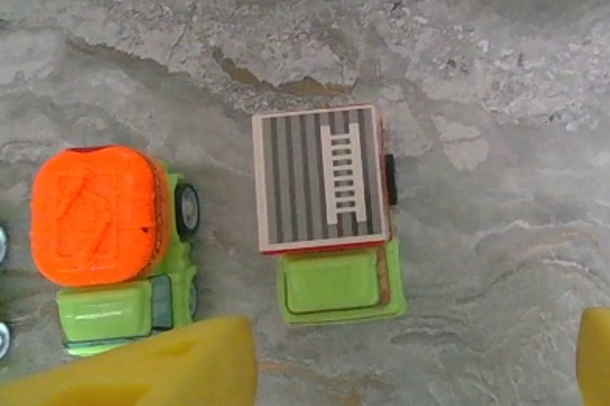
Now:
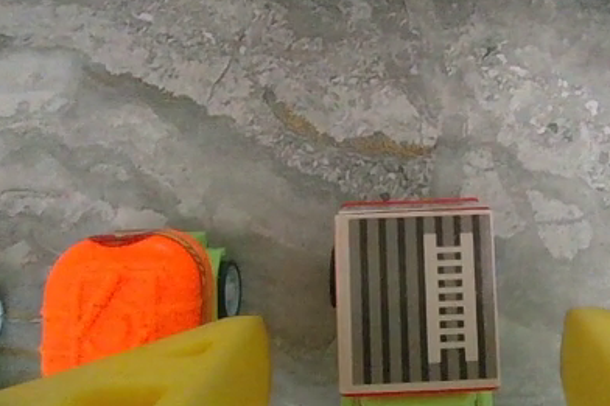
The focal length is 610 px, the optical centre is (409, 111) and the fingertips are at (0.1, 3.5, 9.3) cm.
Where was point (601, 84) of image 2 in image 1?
[490, 26]
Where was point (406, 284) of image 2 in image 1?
[308, 165]
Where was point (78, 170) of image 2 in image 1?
[65, 123]
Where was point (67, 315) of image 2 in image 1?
[49, 205]
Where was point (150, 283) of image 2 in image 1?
[111, 179]
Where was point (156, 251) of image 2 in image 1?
[116, 155]
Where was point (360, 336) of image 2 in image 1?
[273, 207]
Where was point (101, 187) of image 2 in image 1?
[84, 135]
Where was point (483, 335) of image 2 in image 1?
[369, 200]
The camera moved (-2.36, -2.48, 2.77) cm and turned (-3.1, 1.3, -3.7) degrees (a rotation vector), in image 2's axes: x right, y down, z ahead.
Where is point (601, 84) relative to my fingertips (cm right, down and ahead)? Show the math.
Match in image 1: (490, 26)
Lens distortion: small
Corrected for the turn = (490, 26) rotated by (3.1, -1.3, 3.7) degrees = (483, -3)
Parallax in x = 483 - 601 = -118 px
Pixels from centre = 483 - 409 = 74 px
Depth = (focal length * move right - pixels from centre * move ahead) / parallax = (610 * (-2.36) - 74 * 2.77) / (-118) = (-1439.6 - 204.98) / (-118) = -1644.58 / (-118) = 13.9 cm
Right of the camera = (x - centre x) * depth / focal length = (601 - 409) * 13.9 / 610 = 4.4 cm
Down from the camera = (y - centre y) * depth / focal length = (84 - 111) * 13.9 / 610 = -0.6 cm
From the fingertips = (right, down, depth) - fingertips = (4.4, -0.6, 13.9) - (0.1, 3.5, 9.3) = (4.3, -4.1, 4.6) cm
Would the fingertips close on that exact spot? no
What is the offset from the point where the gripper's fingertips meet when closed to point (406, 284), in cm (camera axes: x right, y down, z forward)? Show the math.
Match in image 1: (308, 165)
Lens distortion: small
Corrected for the turn = (308, 165) rotated by (3.1, -1.3, 3.7) degrees = (292, 125)
Parallax in y = 125 - 284 = -159 px
Pixels from centre = 125 - 111 = 14 px
Depth = (focal length * move down - pixels from centre * move ahead) / parallax = (610 * (-2.48) - 14 * 2.77) / (-159) = (-1512.8 - 38.78) / (-159) = -1551.58 / (-159) = 9.8 cm
Right of the camera = (x - centre x) * depth / focal length = (406 - 409) * 9.8 / 610 = 0.0 cm
Down from the camera = (y - centre y) * depth / focal length = (284 - 111) * 9.8 / 610 = 2.8 cm
From the fingertips = (right, down, depth) - fingertips = (0.0, 2.8, 9.8) - (0.1, 3.5, 9.3) = (-0.1, -0.7, 0.5) cm
Would the fingertips close on that exact spot? maybe
